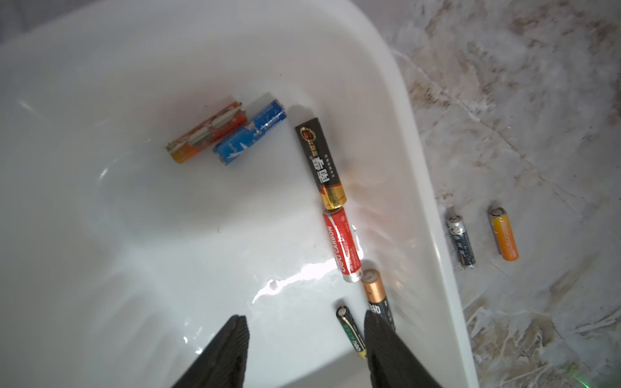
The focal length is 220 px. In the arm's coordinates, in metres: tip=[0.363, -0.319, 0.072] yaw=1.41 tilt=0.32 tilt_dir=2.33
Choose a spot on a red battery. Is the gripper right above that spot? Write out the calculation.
Red battery: pixel (337, 224)
Going straight down, the gripper lands at: (291, 263)
Gap right in the picture ≈ 0.028 m
Gap up in the picture ≈ 0.027 m
Picture right, in the arm's axes = (cos(yaw), sin(yaw)) = (cos(1.41), sin(1.41)) = (0.160, 0.987)
Picture up, in the arm's axes = (-sin(yaw), cos(yaw)) = (-0.987, 0.160)
Move = gap right × picture right + gap up × picture up = 0.028 × (0.160, 0.987) + 0.027 × (-0.987, 0.160) = (-0.022, 0.032) m
Target = tip + move = (0.363, -0.319) + (-0.022, 0.032) = (0.341, -0.287) m
Length of the move = √((-0.022)² + 0.032²) = 0.039 m
Lined up (within 0.02 m)? 0.039 ≥ 0.02, so no
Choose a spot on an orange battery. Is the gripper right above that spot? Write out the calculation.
Orange battery: pixel (499, 217)
Going straight down, the gripper lands at: (291, 263)
Gap right in the picture ≈ 0.155 m
Gap up in the picture ≈ 0.024 m
Picture right, in the arm's axes = (cos(yaw), sin(yaw)) = (cos(1.41), sin(1.41)) = (0.160, 0.987)
Picture up, in the arm's axes = (-sin(yaw), cos(yaw)) = (-0.987, 0.160)
Move = gap right × picture right + gap up × picture up = 0.155 × (0.160, 0.987) + 0.024 × (-0.987, 0.160) = (0.001, 0.157) m
Target = tip + move = (0.363, -0.319) + (0.001, 0.157) = (0.364, -0.162) m
Length of the move = √(0.001² + 0.157²) = 0.157 m
Lined up (within 0.02 m)? 0.157 ≥ 0.02, so no
